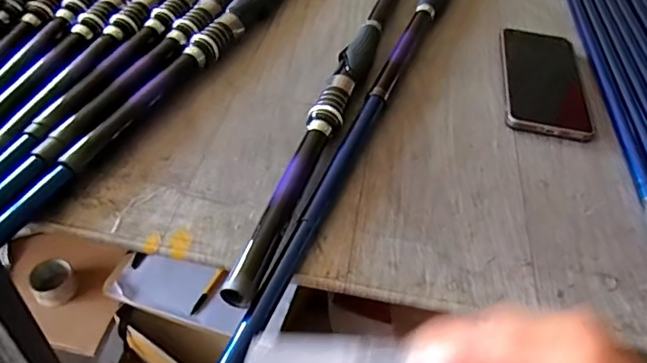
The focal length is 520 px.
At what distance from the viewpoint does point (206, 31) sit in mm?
485

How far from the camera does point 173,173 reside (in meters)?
0.393

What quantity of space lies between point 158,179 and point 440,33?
0.346 meters

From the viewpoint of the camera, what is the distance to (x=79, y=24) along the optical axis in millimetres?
483

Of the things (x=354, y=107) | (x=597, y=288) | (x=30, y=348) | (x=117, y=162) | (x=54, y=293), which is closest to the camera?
(x=597, y=288)

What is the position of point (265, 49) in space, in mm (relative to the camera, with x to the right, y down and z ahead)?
(-58, -134, 524)

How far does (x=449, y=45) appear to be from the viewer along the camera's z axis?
21.62 inches

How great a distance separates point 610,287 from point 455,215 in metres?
0.111

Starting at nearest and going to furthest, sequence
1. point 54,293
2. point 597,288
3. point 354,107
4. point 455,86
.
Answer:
point 597,288 → point 354,107 → point 455,86 → point 54,293

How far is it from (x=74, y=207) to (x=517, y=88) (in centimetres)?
39.6

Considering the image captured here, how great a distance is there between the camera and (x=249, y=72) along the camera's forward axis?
49.3 cm

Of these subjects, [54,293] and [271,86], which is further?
[54,293]

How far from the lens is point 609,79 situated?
0.516m

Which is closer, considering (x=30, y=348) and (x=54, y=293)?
(x=30, y=348)

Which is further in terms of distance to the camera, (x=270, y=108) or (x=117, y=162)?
(x=270, y=108)

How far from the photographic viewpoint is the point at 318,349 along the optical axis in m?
0.223

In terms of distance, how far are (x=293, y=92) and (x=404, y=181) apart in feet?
0.461

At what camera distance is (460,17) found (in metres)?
0.593

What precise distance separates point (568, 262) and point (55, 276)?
976mm

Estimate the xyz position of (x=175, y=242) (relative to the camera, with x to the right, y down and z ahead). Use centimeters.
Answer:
(-10.0, 4.0, 35.0)

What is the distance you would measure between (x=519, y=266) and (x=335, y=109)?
18.2cm

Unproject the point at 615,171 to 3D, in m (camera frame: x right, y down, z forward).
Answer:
(0.240, -0.009, 0.429)

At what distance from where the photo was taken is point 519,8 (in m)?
0.625
